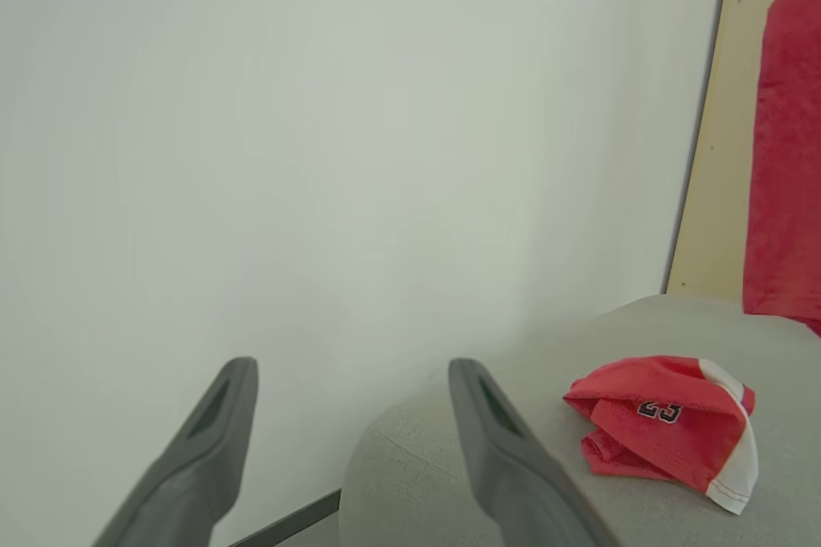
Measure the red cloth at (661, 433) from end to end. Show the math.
Actual size ≈ 12.3 cm
Edge pixels: (649, 477), (683, 357)
Apparent size = √((683 - 649)² + (477 - 357)²) = 125 px
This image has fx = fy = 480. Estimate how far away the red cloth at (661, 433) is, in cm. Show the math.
Depth = focal length × actual size / apparent size = 480 × 12.3 / 125 = 47.2 cm
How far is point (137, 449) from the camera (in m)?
0.70
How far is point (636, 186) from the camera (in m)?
1.54
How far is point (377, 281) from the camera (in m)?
0.92
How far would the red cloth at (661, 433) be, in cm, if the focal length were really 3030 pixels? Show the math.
Depth = focal length × actual size / apparent size = 3030 × 12.3 / 125 = 298.2 cm
